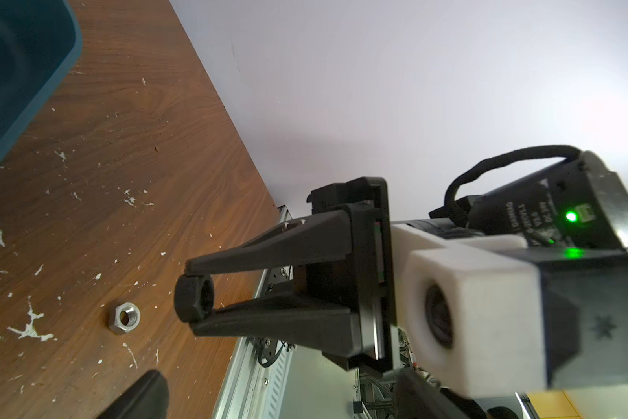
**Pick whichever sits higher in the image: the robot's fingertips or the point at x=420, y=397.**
the robot's fingertips

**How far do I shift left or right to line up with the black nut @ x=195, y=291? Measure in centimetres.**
left: 3.8 centimetres

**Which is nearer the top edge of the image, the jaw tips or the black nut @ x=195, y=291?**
the black nut @ x=195, y=291

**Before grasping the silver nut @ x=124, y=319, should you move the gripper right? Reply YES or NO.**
NO

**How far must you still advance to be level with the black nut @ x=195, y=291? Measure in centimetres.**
about 3.3 centimetres

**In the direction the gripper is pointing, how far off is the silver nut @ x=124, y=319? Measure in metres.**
about 0.122 metres

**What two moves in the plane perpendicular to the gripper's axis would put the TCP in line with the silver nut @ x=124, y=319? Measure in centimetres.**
left: 14.3 centimetres, down: 9.6 centimetres

